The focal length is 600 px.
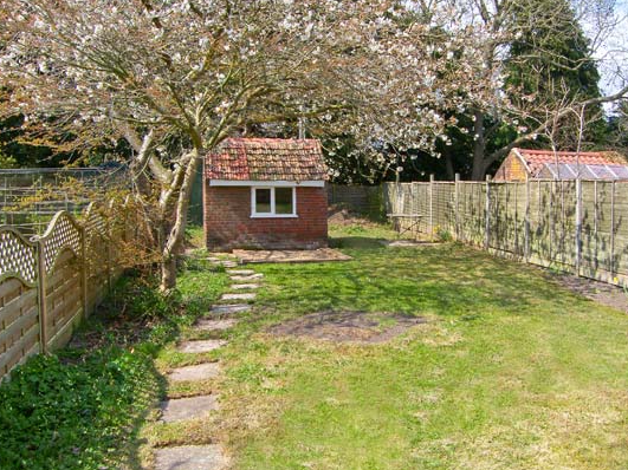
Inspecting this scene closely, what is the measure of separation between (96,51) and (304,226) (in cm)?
946

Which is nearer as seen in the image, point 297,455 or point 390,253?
point 297,455

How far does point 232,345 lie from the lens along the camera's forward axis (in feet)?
22.0

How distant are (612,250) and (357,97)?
206 inches

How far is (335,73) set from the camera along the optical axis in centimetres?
832

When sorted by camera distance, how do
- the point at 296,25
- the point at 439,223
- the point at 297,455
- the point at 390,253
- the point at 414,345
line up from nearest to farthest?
the point at 297,455
the point at 414,345
the point at 296,25
the point at 390,253
the point at 439,223

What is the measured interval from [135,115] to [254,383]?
537cm

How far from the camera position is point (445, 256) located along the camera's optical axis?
14.8 m

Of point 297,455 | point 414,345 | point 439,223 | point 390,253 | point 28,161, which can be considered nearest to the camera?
point 297,455

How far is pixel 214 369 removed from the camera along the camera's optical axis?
19.4 feet

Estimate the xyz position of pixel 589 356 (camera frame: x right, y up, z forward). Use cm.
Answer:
(286, -126, 624)

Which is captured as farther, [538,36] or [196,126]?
[538,36]

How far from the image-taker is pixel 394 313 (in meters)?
8.26

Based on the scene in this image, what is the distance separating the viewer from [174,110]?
9.11m

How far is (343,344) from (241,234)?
32.0 ft

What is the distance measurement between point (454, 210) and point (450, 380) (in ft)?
42.8

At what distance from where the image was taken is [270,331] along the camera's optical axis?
7.31m

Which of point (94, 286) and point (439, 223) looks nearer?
point (94, 286)

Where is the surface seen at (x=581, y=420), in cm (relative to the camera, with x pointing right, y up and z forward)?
(202, -141, 454)

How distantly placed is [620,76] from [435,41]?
18441mm

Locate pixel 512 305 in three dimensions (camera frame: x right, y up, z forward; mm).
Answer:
(2932, -1038, 8869)

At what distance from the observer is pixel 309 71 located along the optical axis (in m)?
8.01

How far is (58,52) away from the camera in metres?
8.16
